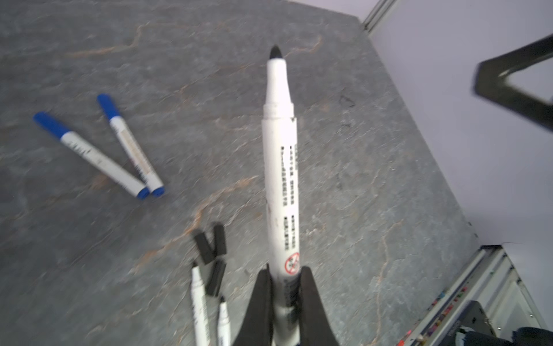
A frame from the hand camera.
the blue pens at (89,153)–the black caps at (219,239) distance - 170 millimeters.
depth to the blue pens at (89,153) - 216 millimeters.
range the tabletop at (373,195) to the surface at (63,207) - 450 millimeters.
